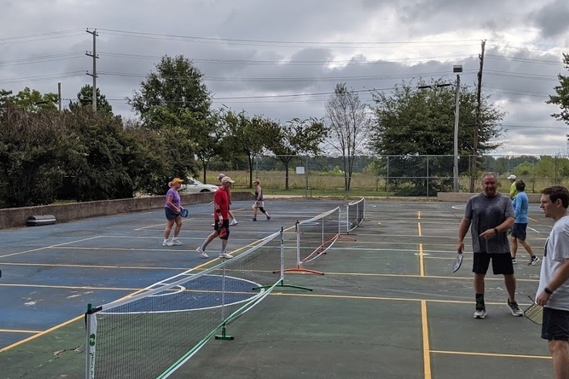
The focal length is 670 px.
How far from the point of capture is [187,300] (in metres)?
10.4

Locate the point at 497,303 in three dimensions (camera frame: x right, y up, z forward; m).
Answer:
(3.33, -1.79, 10.48)

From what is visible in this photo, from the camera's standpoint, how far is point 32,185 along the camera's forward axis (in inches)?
1088

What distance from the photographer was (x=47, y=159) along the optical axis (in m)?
27.4

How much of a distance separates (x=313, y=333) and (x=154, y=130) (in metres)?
34.1

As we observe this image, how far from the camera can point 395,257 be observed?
15931mm

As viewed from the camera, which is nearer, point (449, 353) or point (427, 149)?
point (449, 353)

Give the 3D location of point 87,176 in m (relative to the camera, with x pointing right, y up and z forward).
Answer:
(-9.63, 0.65, 32.87)

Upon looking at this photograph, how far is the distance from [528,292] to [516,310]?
230 cm

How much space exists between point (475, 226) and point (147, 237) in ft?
44.0

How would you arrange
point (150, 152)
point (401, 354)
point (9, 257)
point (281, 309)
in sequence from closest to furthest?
point (401, 354) → point (281, 309) → point (9, 257) → point (150, 152)

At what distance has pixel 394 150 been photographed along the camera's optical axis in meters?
54.4

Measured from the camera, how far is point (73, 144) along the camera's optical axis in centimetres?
2850

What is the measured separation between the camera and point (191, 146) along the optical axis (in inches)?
1634

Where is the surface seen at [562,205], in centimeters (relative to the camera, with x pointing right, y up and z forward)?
(240, -14, 577)

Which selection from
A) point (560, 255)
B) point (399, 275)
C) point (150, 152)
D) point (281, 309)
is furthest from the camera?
point (150, 152)

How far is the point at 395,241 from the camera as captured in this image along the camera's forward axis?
19.7 metres

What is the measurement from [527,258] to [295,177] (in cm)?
3663

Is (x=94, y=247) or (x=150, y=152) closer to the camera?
(x=94, y=247)

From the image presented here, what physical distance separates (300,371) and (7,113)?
23.8 meters

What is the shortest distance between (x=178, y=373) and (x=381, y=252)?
10.9 metres

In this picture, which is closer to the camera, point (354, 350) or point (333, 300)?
point (354, 350)

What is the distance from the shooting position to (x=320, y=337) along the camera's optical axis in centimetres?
816
